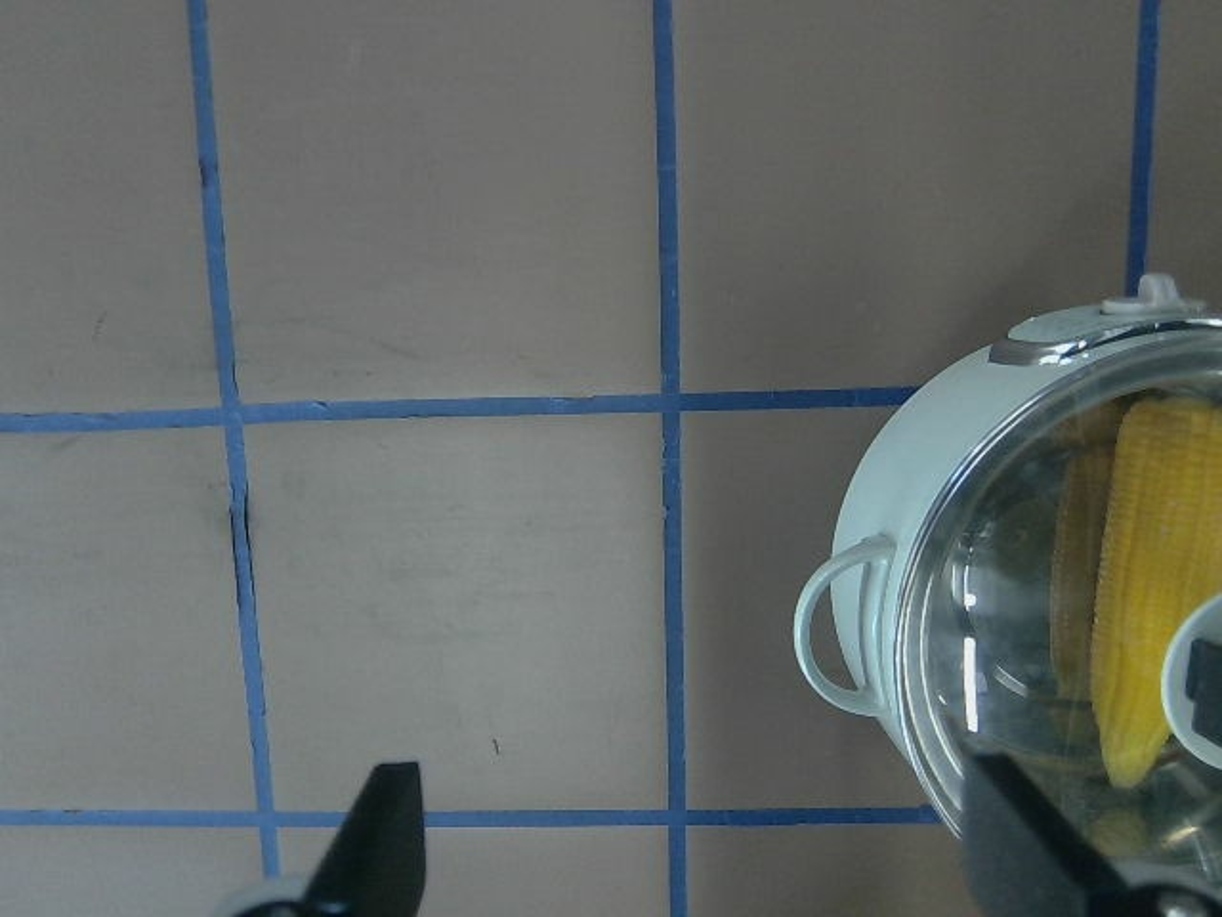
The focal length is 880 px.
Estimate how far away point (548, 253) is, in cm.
46.5
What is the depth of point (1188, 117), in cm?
44.3
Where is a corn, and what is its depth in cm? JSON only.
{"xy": [1159, 562], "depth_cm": 38.2}
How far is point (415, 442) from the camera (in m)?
0.482
